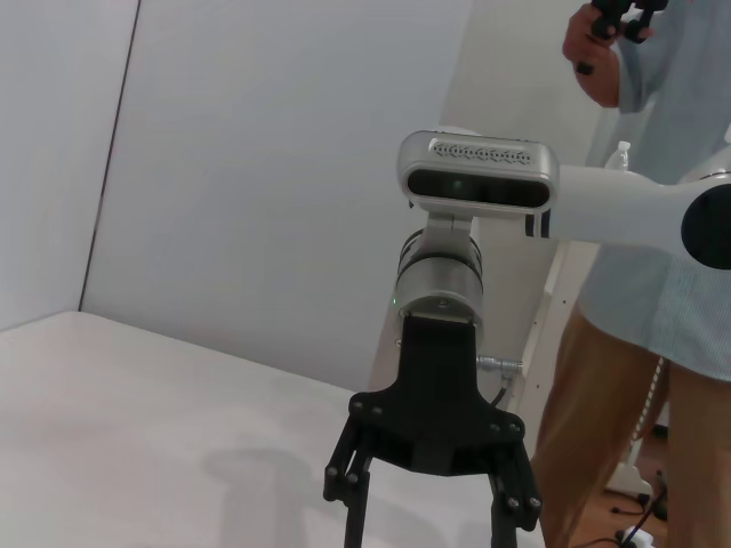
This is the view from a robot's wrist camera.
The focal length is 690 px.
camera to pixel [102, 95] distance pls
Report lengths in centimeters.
81.7 cm

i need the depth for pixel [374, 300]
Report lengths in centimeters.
90.6 cm

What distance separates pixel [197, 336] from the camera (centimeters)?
91.3 cm

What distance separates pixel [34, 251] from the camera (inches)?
30.6 in

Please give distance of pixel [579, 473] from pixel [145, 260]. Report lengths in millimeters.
845 mm

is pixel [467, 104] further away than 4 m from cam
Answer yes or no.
no

